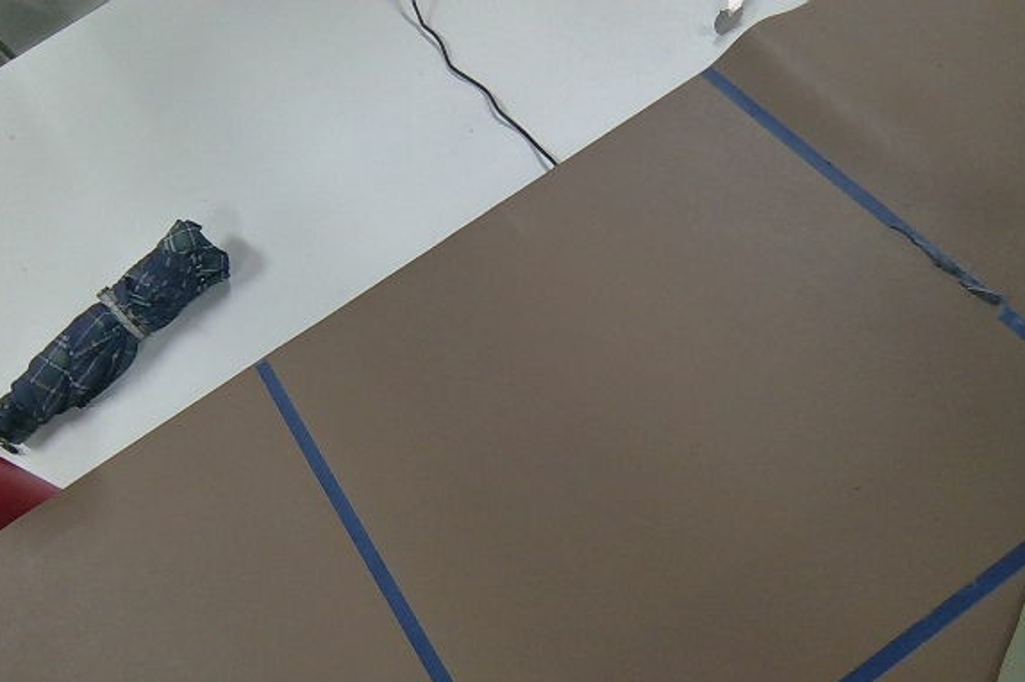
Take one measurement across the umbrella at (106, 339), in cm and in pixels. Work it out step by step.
Actual span ~ 5.9 cm
Endpoints: (82, 313), (129, 364)
Span in the image = sqrt((129 - 82)**2 + (364 - 313)**2) = 69 px
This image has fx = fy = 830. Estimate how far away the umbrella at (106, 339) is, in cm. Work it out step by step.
Depth = focal length * actual span / span in the image = 830 * 5.9 / 69 = 71.0 cm
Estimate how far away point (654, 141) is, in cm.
61.6
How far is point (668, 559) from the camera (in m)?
0.483
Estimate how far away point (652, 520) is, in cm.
49.5
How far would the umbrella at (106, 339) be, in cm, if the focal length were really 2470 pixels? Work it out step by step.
Depth = focal length * actual span / span in the image = 2470 * 5.9 / 69 = 211.2 cm
